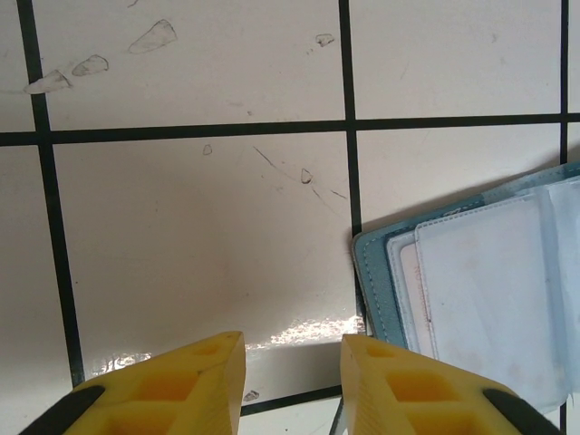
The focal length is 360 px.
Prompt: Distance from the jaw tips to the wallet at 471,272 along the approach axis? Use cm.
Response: around 4.9 cm

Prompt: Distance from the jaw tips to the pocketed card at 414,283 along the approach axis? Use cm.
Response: around 4.3 cm

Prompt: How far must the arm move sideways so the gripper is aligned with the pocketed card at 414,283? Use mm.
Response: right by 46 mm

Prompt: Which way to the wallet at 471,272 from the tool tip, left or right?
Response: right

